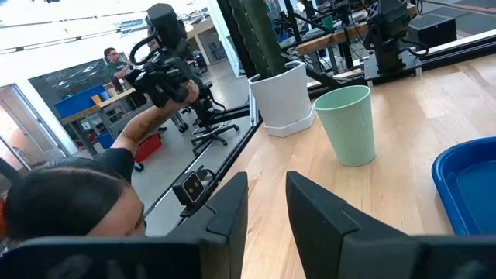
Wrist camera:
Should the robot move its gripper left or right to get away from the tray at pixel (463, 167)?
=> left
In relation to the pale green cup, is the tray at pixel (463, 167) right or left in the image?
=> right
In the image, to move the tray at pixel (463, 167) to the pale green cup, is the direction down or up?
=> up
